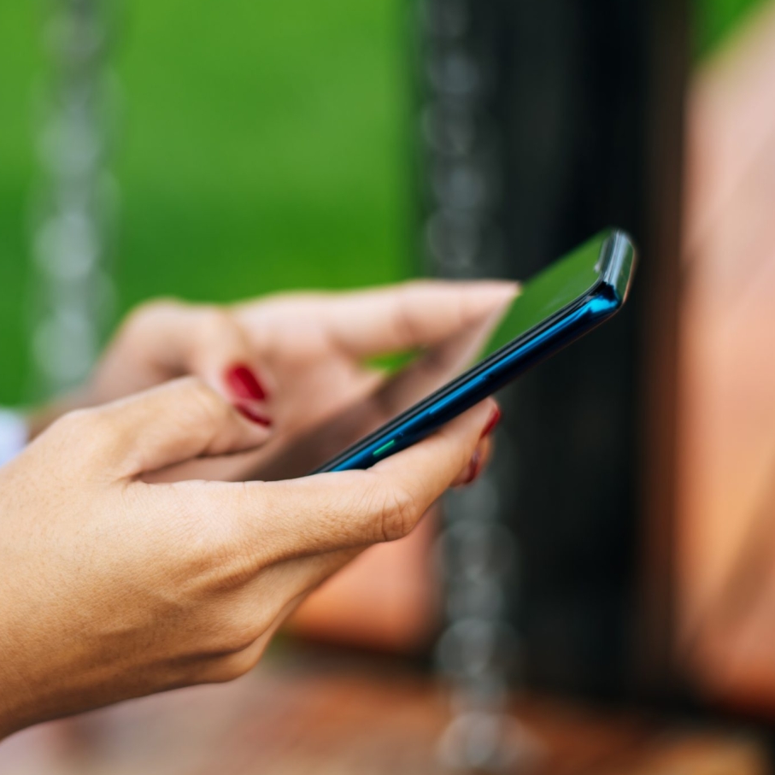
The camera's distance to the smartphone at column 514, row 341 comes out to 48.6 centimetres.
